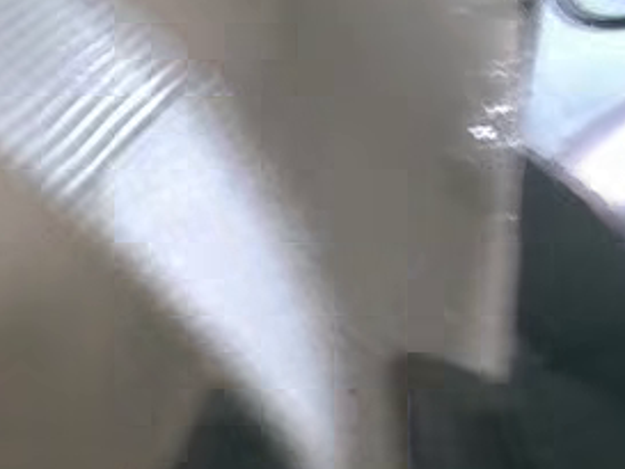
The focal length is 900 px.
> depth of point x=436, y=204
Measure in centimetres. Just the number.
19.6
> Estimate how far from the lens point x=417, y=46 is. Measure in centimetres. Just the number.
23.6
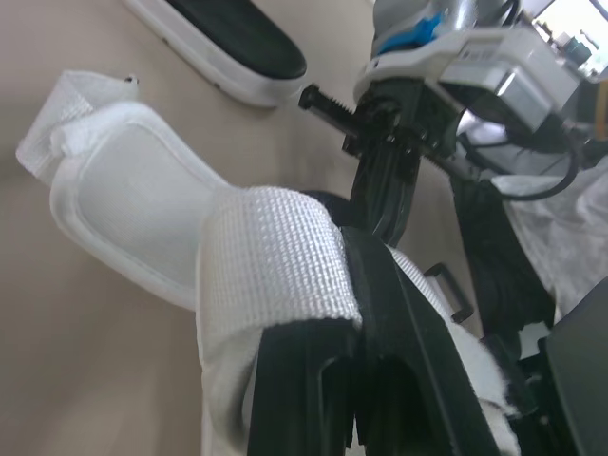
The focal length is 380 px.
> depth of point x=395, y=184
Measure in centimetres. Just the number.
20.3
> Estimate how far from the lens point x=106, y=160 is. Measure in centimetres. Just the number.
11.0
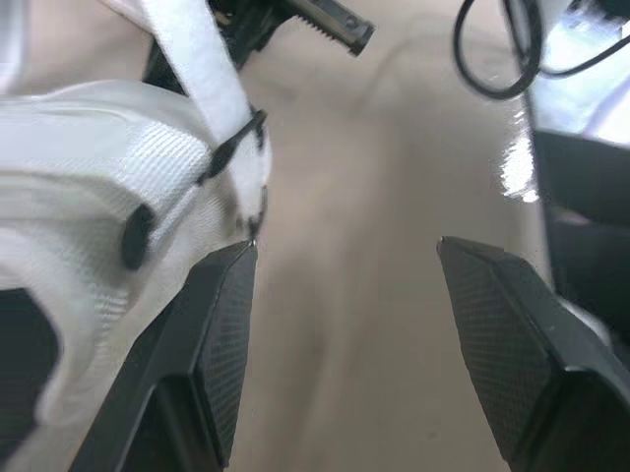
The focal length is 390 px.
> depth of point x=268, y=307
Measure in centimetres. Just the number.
12.7
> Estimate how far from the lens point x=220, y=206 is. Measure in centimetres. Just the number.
11.6
